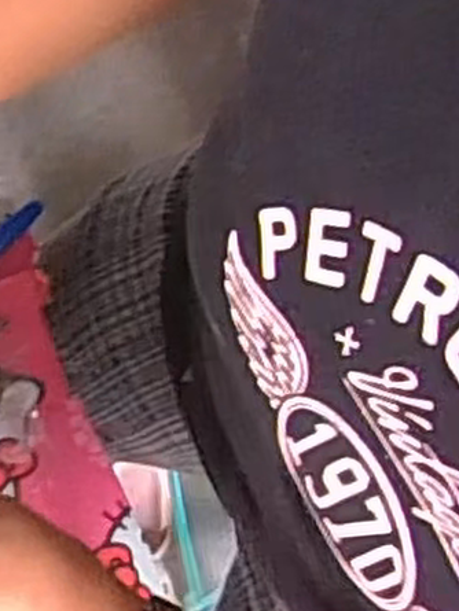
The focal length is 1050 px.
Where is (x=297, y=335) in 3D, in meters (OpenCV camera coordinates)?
(0.022, 0.010, 0.352)

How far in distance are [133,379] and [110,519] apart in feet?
0.341

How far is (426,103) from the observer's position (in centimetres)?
29.7

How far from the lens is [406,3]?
0.293m

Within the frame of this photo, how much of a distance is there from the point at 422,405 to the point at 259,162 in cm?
9.5

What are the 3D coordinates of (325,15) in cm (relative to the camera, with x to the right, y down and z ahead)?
(2.8, -8.5, 31.6)

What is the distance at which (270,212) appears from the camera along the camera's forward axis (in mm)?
349

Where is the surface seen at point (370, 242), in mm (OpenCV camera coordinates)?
(42, -19, 322)

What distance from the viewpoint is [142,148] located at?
4.287ft

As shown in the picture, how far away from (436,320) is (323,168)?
6.0 cm

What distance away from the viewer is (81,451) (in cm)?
56.2

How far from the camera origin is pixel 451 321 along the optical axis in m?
0.306

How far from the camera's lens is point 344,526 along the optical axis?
354 millimetres

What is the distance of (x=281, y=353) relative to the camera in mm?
359

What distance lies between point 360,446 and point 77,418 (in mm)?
258

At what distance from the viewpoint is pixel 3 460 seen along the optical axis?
0.558 m
